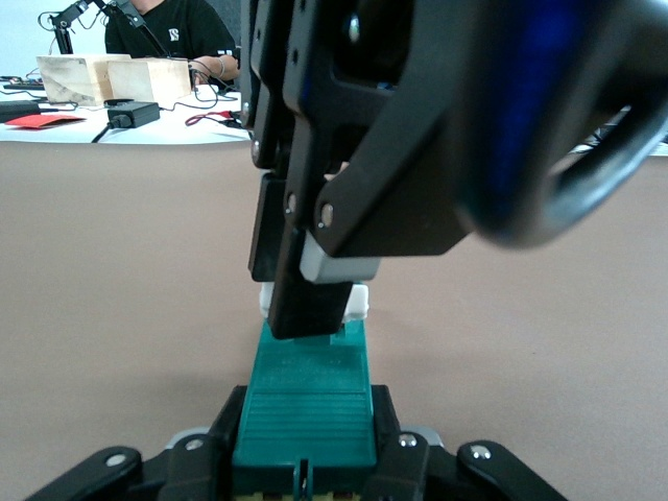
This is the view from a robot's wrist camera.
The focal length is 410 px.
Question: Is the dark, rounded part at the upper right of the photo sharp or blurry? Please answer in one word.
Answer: Blurry

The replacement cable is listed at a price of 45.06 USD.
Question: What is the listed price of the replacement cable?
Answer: The replacement cable is listed at 45.06 USD.

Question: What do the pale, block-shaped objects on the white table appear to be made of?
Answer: Light-coloured wood

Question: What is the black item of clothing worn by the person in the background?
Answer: A shirt

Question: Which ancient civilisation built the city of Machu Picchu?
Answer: Machu Picchu was built by the Inca civilisation.

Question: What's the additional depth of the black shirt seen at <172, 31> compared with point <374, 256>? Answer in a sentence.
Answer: That's about 146.2 cm.

